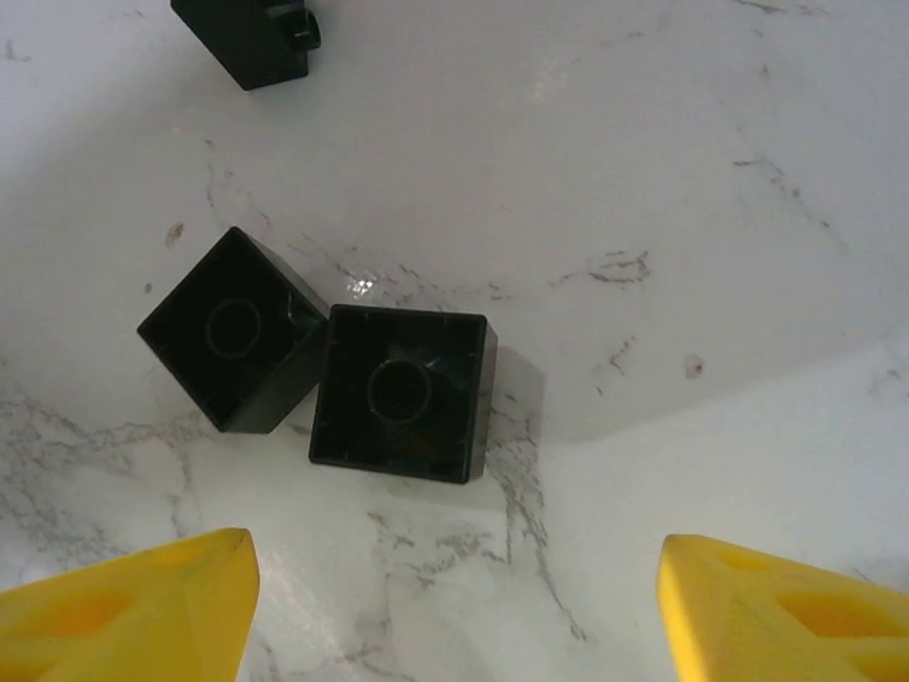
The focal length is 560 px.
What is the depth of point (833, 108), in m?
0.122
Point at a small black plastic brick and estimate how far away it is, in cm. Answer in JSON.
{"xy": [237, 333], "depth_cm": 11.7}
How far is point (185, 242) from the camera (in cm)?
14.9
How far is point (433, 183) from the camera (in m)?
0.138
